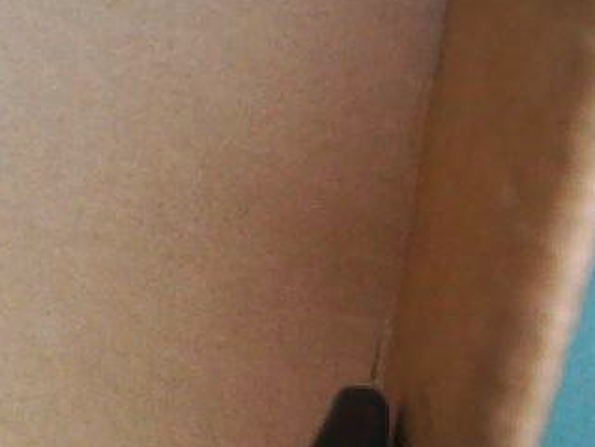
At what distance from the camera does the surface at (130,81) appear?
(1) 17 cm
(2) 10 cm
1
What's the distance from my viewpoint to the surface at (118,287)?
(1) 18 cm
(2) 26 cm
1
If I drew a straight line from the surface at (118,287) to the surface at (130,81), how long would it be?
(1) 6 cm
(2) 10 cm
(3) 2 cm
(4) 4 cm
4
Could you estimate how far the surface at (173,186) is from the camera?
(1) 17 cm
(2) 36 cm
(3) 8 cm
1
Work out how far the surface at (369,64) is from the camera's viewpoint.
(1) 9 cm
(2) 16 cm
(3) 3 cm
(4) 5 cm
2
